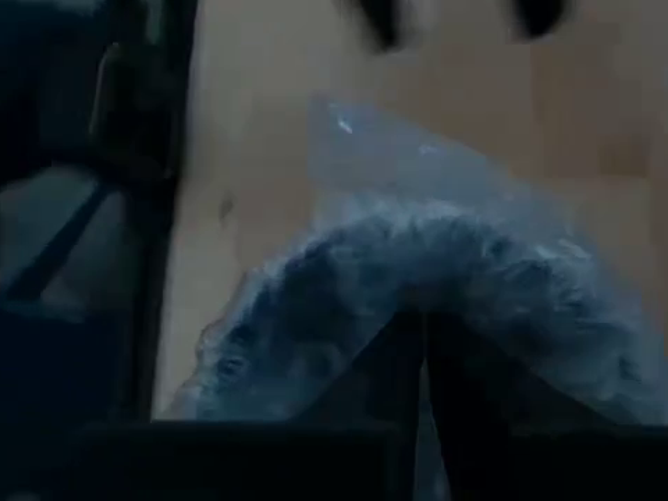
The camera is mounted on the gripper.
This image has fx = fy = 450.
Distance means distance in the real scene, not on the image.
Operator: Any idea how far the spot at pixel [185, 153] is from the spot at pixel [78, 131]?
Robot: 0.049 m
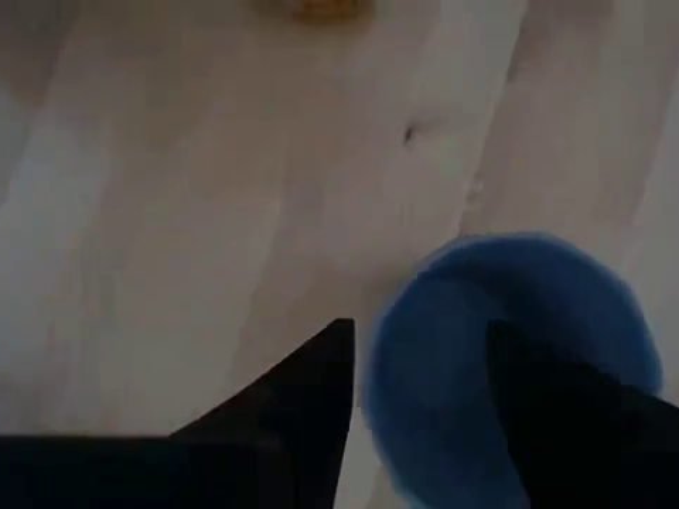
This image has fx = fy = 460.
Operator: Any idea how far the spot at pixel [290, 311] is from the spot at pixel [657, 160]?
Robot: 0.204 m
